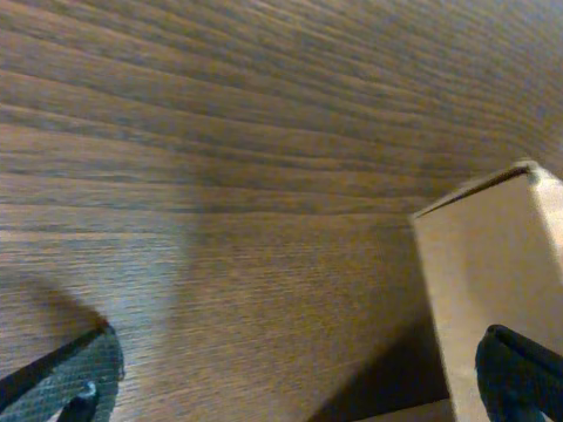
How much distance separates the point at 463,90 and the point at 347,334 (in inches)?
4.06

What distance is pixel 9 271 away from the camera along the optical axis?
0.082 metres

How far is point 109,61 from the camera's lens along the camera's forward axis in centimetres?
7.8

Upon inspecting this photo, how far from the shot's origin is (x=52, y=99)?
2.97 inches

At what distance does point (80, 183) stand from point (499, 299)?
111 mm

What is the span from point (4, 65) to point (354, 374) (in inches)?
6.19

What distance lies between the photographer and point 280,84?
0.099 metres

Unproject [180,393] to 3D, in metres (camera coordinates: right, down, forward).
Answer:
(-0.031, 0.056, 0.117)

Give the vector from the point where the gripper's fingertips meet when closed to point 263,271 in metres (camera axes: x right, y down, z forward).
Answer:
(-0.010, -0.015, 0.022)

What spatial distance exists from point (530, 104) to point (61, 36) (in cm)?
17.8

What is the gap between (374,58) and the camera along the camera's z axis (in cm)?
11.1

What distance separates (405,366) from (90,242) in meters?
0.158

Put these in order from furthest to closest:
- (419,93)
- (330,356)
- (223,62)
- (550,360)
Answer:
(330,356)
(419,93)
(223,62)
(550,360)

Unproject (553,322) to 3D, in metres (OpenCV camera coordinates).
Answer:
(0.070, 0.029, 0.093)

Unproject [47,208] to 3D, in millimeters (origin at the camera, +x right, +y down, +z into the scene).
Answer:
(-49, -1, 82)

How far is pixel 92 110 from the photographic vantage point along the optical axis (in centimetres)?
8.0

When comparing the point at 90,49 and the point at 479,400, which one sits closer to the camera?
the point at 90,49

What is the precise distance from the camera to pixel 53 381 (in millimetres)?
73

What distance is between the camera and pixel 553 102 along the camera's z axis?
172 millimetres

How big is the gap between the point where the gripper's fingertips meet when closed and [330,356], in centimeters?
6.1

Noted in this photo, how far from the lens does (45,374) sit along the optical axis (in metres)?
0.071

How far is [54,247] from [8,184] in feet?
0.052

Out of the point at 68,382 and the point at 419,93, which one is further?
the point at 419,93

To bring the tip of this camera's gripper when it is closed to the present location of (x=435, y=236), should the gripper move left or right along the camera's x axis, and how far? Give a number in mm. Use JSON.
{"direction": "right", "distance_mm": 46}

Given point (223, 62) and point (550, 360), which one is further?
point (223, 62)

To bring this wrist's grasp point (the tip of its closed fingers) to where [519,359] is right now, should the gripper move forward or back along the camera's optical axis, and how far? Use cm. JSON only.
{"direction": "back", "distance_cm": 2.0}

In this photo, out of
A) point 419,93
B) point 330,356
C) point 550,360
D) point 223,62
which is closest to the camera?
point 550,360
